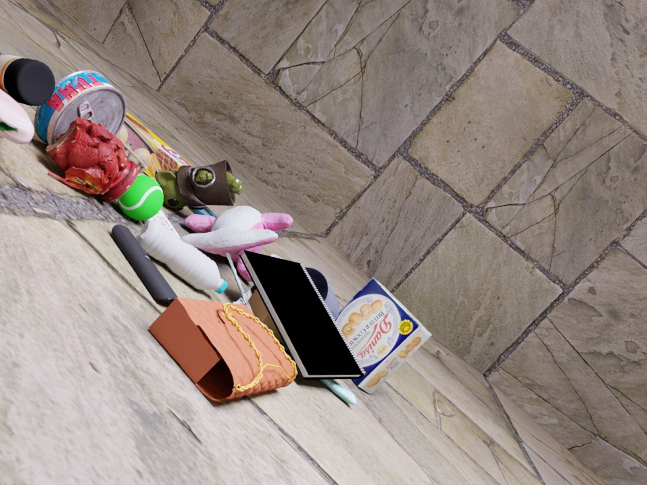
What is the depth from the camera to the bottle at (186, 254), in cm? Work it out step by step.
Edges: (142, 228), (225, 289)
True size across the line of sight ≈ 13.7 cm
Apparent size = √((225 − 142)² + (289 − 228)²) = 103 px
Focal length ≈ 620 px
Distance = focal length × true size ÷ apparent size = 620 × 13.7 ÷ 103 = 82.5 cm
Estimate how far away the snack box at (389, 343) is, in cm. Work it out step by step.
Edges: (353, 381), (417, 319)
True size across the line of sight ≈ 15.2 cm
Apparent size = √((417 − 353)² + (381 − 319)²) = 89 px
Distance = focal length × true size ÷ apparent size = 620 × 15.2 ÷ 89 = 105.9 cm
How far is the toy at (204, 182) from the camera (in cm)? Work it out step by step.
Edges: (163, 191), (241, 181)
True size across the line of sight ≈ 14.2 cm
Apparent size = √((241 − 163)² + (191 − 181)²) = 79 px
Distance = focal length × true size ÷ apparent size = 620 × 14.2 ÷ 79 = 111.4 cm
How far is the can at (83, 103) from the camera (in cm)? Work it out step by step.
Edges: (36, 112), (126, 112)
True size across the line of sight ≈ 13.1 cm
Apparent size = 126 − 36 = 90 px
Distance = focal length × true size ÷ apparent size = 620 × 13.1 ÷ 90 = 90.2 cm
